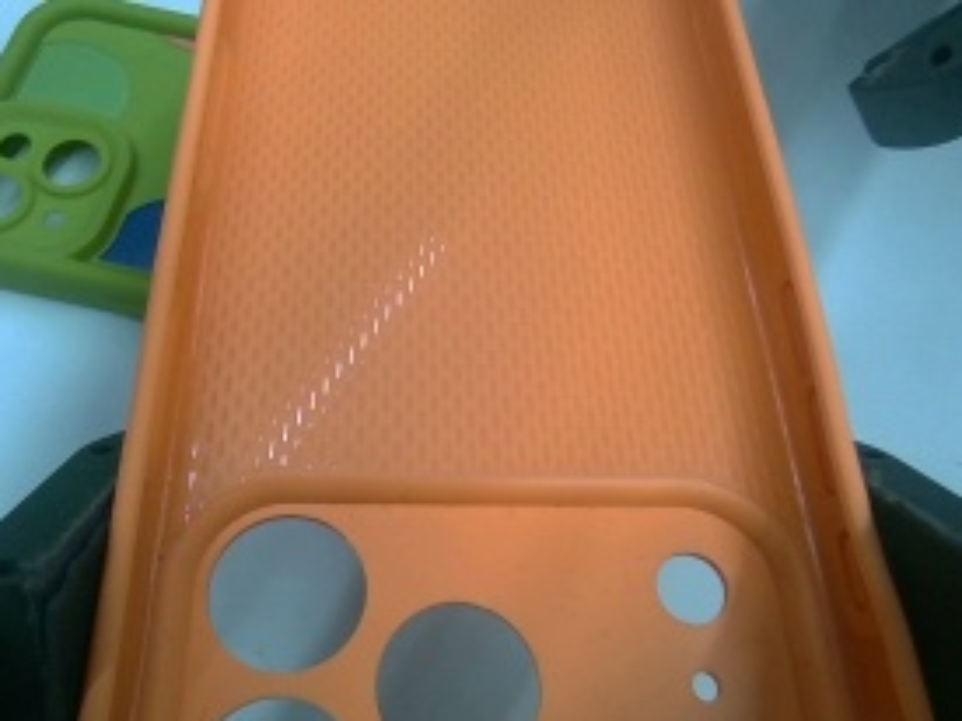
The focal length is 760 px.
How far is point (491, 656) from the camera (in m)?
0.144
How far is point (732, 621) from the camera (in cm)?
7.1
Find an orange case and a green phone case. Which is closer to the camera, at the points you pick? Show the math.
Orange case: at (491, 358), depth ≈ 8.2 cm
Green phone case: at (47, 187), depth ≈ 16.2 cm
Comparison: 8.2 < 16.2
Answer: orange case
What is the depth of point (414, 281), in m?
0.086
